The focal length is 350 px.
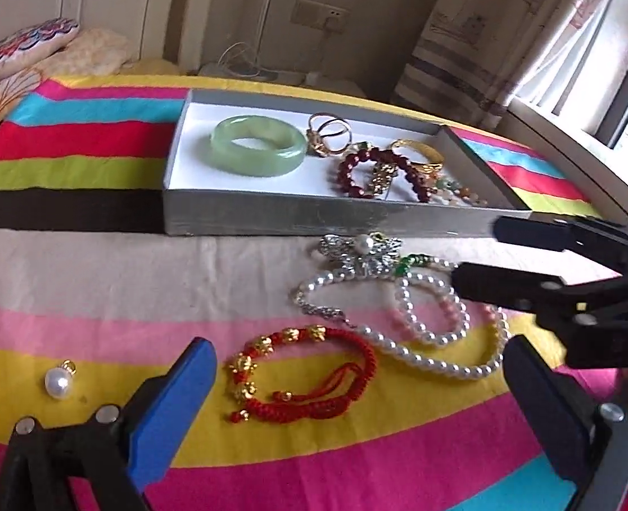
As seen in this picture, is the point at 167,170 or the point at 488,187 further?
the point at 488,187

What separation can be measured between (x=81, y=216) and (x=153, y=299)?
0.287 feet

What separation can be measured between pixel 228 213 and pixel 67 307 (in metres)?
0.10

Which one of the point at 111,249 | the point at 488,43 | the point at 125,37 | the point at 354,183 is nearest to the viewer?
the point at 111,249

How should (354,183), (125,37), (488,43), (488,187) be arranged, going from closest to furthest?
(354,183)
(488,187)
(488,43)
(125,37)

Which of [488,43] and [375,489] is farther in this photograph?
[488,43]

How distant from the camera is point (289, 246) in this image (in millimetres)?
210

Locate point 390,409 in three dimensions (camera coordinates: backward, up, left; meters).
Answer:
(-0.146, -0.071, -0.033)

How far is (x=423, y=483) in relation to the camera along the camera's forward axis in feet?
0.39

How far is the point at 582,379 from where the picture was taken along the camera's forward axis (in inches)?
6.81

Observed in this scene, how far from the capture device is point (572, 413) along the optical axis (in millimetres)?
60

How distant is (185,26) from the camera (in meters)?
0.81

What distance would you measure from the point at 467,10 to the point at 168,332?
936 mm

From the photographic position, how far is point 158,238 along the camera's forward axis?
0.626 ft

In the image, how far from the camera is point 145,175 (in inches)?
9.04

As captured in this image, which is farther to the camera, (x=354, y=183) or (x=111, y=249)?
(x=354, y=183)

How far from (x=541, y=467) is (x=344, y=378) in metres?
0.12

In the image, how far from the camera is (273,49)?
0.96 metres

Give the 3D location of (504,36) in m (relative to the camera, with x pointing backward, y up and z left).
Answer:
(-0.639, 0.546, -0.454)

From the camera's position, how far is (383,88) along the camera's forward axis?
43.63 inches

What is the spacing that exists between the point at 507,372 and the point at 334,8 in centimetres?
113.2

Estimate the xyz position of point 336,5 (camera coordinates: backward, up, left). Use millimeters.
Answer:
(-880, 779, -44)

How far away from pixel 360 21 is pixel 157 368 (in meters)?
1.14
